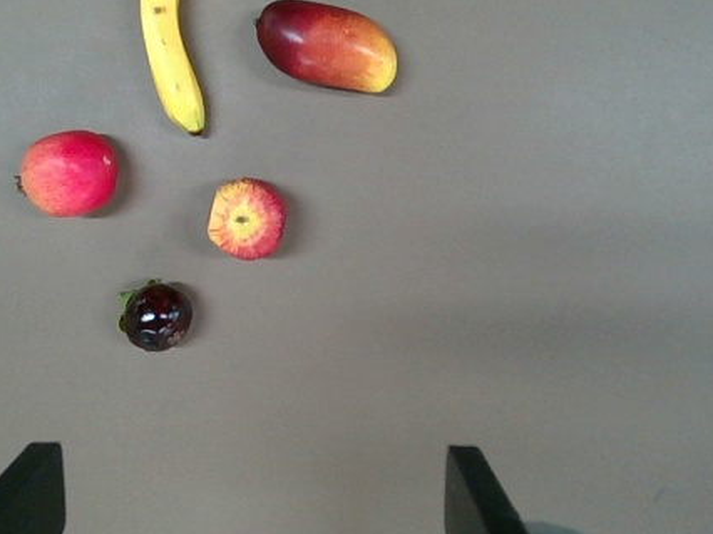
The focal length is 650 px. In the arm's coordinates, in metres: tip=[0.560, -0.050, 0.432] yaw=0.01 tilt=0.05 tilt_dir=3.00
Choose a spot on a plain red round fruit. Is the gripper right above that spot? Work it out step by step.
Plain red round fruit: at (67, 179)
Spot straight below the gripper: (307, 262)
Gap right in the image ≈ -0.193 m
Gap up in the image ≈ 0.080 m
Image right, in the arm's axes = (cos(yaw), sin(yaw)) = (cos(0.01), sin(0.01)) = (1.000, 0.010)
Image up, in the arm's axes = (-sin(yaw), cos(yaw)) = (-0.010, 1.000)
Move = gap right × image right + gap up × image up = -0.193 × (1.000, 0.010) + 0.080 × (-0.010, 1.000) = (-0.194, 0.078) m
Target = tip + move = (0.560, -0.050) + (-0.194, 0.078) = (0.366, 0.028) m
Length of the move = √((-0.194)² + 0.078²) = 0.209 m
Lined up (within 0.02 m)? 0.209 ≥ 0.02, so no
